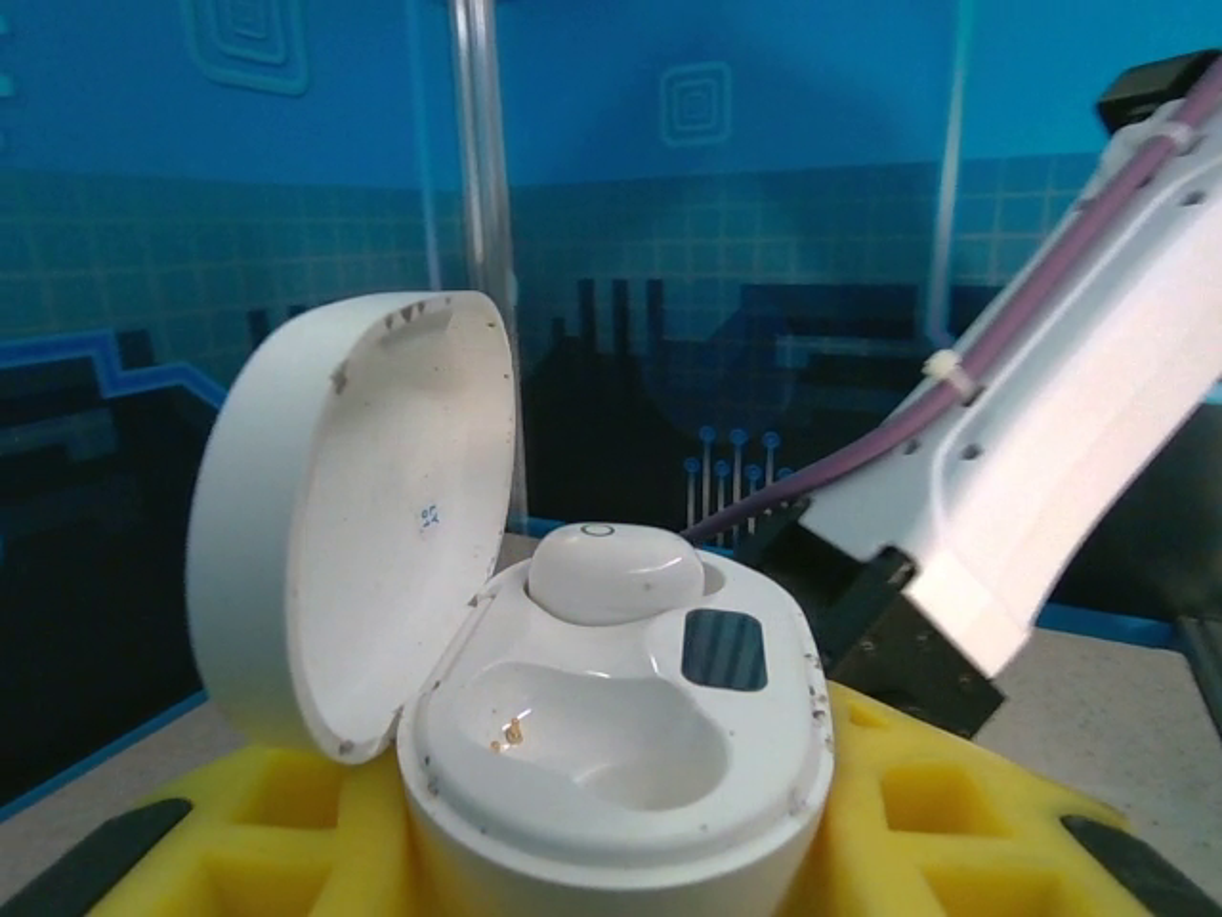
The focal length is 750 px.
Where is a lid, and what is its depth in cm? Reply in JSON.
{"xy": [354, 526], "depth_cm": 7.4}
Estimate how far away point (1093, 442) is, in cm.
20.0
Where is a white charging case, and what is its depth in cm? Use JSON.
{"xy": [631, 767], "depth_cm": 6.3}
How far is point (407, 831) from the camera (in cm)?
6.0
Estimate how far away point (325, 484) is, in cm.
6.8
